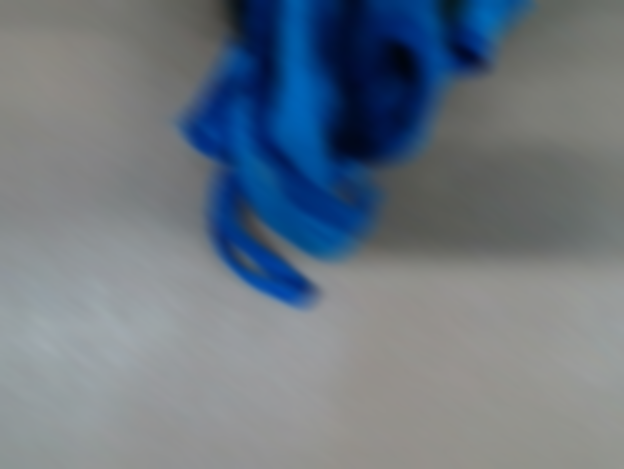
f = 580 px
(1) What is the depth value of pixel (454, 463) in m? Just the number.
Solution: 0.148
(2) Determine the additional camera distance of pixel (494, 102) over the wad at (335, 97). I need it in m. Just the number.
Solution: 0.029
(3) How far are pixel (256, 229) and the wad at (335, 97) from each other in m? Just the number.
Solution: 0.042
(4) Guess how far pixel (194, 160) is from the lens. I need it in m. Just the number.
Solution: 0.150
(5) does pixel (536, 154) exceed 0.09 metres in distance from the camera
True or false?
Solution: True
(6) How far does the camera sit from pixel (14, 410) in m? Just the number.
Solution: 0.144
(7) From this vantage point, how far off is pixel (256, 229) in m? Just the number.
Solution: 0.149
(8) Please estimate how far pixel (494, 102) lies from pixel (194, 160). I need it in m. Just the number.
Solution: 0.081
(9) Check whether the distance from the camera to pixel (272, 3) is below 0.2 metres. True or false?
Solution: True
